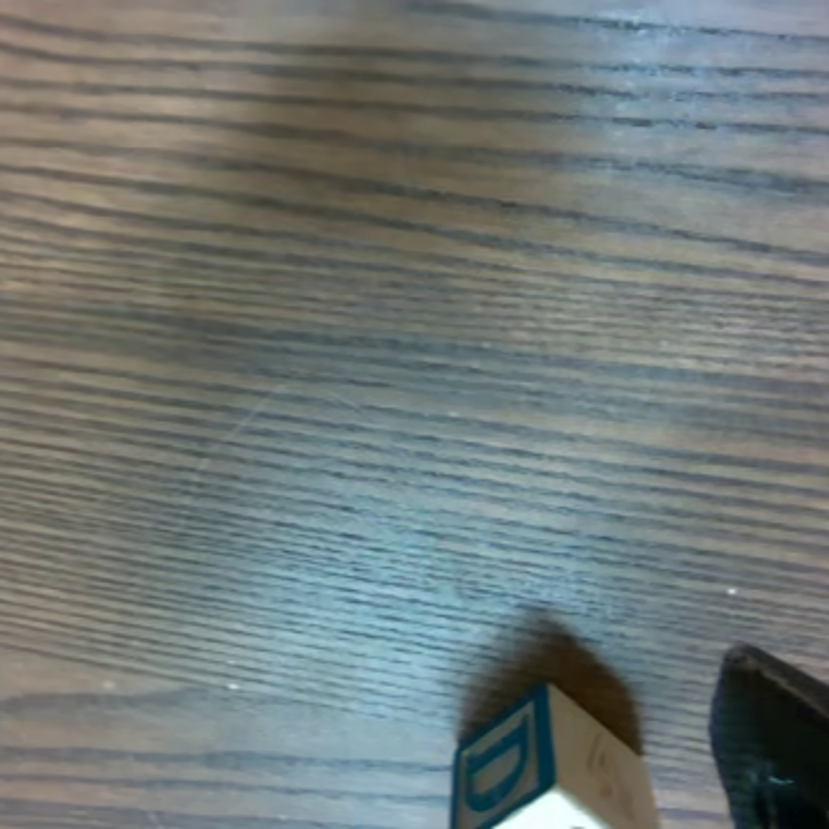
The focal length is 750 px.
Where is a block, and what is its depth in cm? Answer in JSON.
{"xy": [546, 772], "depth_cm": 14.0}
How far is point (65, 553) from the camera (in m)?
0.17
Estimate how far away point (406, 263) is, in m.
0.14
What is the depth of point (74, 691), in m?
0.19
